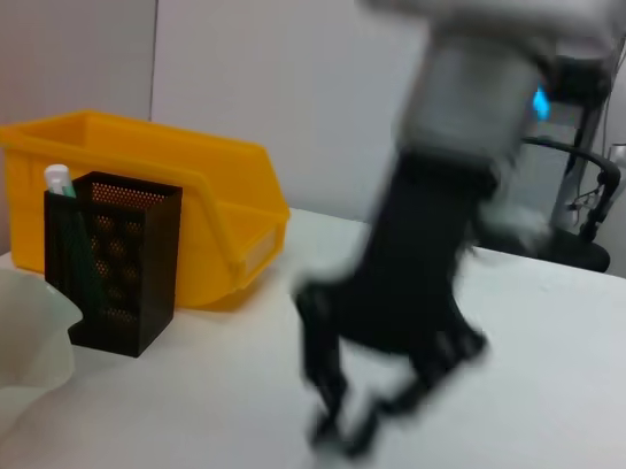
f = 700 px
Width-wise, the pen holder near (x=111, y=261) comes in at 9 centimeters.
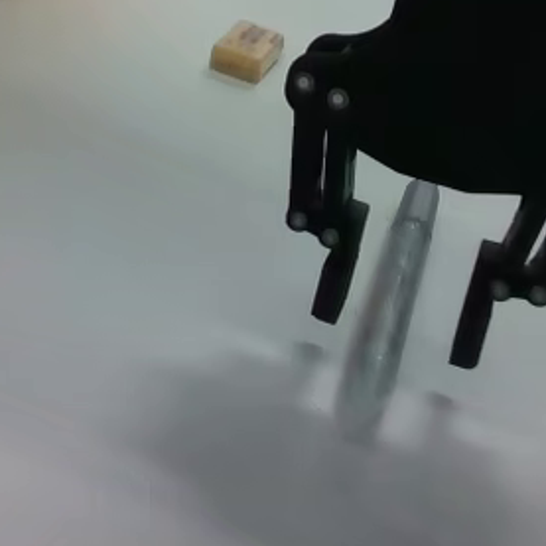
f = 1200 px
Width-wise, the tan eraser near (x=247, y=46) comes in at 3 centimeters.
